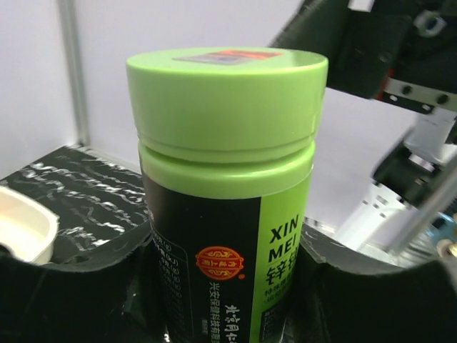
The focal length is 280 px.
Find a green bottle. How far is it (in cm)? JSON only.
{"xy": [227, 117], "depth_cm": 5.4}
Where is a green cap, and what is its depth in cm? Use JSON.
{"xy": [213, 105], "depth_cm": 5.3}
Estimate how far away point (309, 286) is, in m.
0.081
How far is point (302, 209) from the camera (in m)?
0.078
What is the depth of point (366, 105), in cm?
61.0
